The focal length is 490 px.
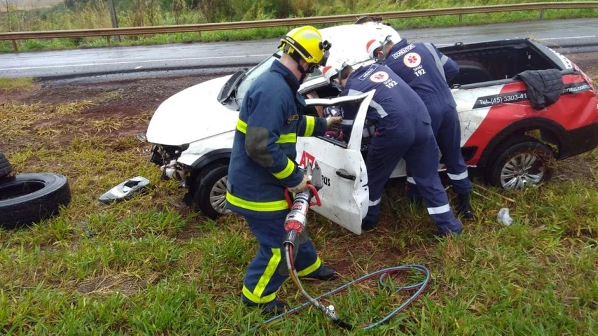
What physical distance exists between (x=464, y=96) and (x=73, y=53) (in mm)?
12660

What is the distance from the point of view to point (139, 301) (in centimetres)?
343

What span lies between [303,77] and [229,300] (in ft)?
5.32

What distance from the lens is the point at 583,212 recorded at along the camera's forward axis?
13.9ft

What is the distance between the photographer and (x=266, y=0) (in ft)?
60.0

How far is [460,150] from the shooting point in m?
4.31

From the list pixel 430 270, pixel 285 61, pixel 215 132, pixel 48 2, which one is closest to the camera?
pixel 285 61

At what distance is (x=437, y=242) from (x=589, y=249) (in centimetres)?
111

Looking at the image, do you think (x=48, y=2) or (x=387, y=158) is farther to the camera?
(x=48, y=2)

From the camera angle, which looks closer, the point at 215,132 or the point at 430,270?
the point at 430,270

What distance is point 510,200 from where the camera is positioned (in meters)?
4.55

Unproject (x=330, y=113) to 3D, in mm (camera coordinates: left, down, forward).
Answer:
(-270, -469, 4254)

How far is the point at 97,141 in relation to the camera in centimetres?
665

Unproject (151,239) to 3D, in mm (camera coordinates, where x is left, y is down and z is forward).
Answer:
(1250, 609, 4199)

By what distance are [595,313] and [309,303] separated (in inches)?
70.6

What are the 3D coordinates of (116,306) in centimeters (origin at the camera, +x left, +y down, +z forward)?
(123, 94, 335)

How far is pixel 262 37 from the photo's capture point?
1490 centimetres

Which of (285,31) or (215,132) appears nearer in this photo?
(215,132)

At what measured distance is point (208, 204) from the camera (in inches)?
178

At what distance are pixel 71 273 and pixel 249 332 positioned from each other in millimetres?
1619

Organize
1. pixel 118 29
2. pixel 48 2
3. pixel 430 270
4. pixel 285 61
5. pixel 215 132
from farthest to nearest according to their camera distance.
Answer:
1. pixel 48 2
2. pixel 118 29
3. pixel 215 132
4. pixel 430 270
5. pixel 285 61

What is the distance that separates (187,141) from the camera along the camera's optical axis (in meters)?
4.41

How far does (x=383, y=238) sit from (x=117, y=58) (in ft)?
34.6
